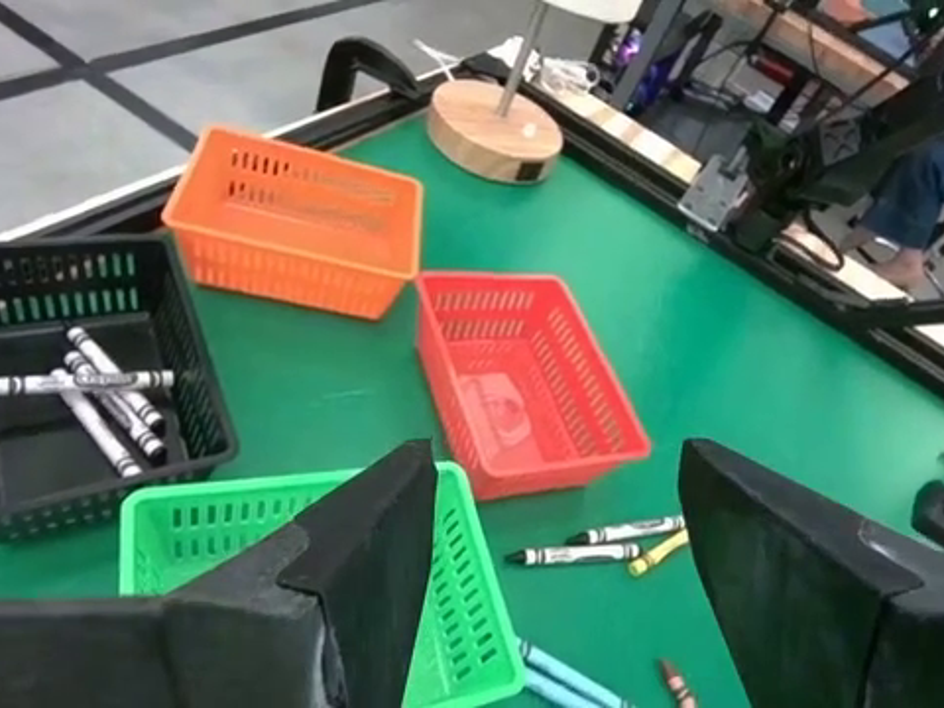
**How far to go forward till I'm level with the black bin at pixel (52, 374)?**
Around 21.5 cm to go.

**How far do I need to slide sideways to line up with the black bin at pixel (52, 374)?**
About 24.8 cm left, I think.

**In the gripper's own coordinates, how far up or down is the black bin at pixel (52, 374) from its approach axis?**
Shift 6.6 cm down.

